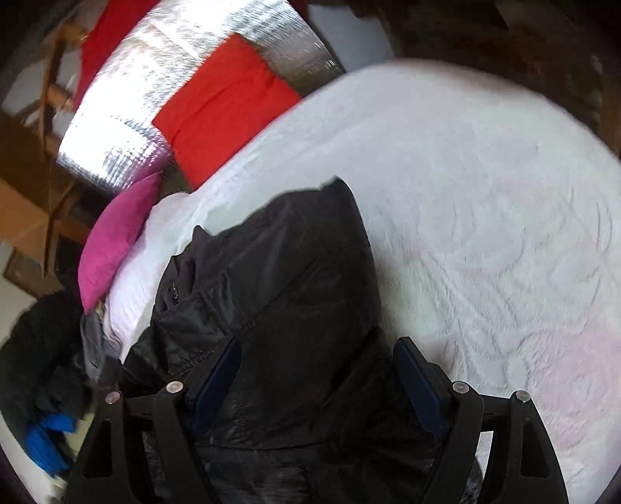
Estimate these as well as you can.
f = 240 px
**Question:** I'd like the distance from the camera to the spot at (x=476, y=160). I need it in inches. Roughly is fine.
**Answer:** around 6 inches

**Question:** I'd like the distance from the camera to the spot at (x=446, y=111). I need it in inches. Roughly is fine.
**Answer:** around 8 inches

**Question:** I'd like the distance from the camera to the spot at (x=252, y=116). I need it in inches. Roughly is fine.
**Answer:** around 19 inches

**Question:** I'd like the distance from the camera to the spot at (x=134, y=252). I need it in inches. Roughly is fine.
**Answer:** around 19 inches

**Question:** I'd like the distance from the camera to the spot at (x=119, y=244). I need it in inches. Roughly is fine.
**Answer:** around 16 inches

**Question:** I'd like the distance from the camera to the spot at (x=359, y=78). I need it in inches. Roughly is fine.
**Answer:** around 14 inches

